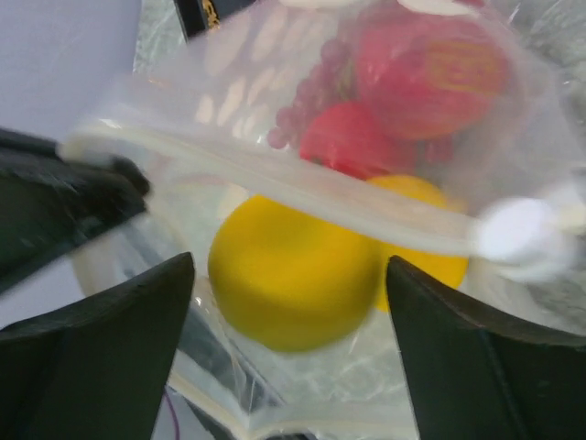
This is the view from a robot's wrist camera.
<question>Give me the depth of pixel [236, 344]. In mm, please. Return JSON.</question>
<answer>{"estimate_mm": 430}</answer>
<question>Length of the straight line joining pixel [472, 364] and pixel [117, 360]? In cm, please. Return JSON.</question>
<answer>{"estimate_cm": 8.3}</answer>
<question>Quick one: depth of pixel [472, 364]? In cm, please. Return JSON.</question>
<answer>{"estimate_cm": 7.3}</answer>
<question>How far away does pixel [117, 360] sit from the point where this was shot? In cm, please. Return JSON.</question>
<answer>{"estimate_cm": 9.0}</answer>
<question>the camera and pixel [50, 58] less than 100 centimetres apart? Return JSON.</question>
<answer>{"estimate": true}</answer>
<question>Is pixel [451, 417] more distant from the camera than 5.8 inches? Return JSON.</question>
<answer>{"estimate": false}</answer>
